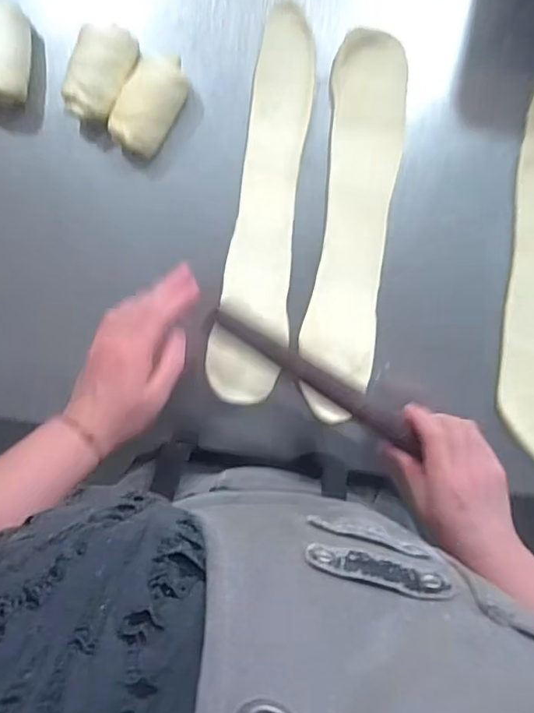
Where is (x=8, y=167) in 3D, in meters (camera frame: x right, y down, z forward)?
(-0.272, -0.199, 0.546)

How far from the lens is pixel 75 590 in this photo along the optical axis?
8.47 inches

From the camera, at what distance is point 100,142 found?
53.0cm

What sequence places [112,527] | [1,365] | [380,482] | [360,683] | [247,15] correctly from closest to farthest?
[360,683], [112,527], [247,15], [1,365], [380,482]

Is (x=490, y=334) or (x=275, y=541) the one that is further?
(x=490, y=334)

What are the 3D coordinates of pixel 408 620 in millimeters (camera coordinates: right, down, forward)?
(59, 108, 240)

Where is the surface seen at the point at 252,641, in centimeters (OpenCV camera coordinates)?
(-0.5, 10.4, 21.4)

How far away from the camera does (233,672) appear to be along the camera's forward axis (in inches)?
7.85

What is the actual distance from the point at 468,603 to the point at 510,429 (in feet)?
1.204

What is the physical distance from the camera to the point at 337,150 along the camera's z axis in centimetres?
53.6

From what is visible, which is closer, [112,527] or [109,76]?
[112,527]

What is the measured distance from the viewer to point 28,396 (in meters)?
0.580

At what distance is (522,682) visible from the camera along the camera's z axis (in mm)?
216

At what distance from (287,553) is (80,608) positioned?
0.091 meters

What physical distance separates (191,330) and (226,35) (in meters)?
0.307

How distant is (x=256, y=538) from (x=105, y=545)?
70 mm

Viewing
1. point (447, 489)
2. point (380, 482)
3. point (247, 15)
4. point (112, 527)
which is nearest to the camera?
point (112, 527)

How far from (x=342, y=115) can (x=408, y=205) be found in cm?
11.6

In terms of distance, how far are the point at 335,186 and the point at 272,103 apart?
4.21 inches

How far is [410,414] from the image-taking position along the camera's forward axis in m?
0.489

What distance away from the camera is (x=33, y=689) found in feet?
0.617

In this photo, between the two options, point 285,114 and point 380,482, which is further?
point 380,482

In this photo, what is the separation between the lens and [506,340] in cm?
57.0
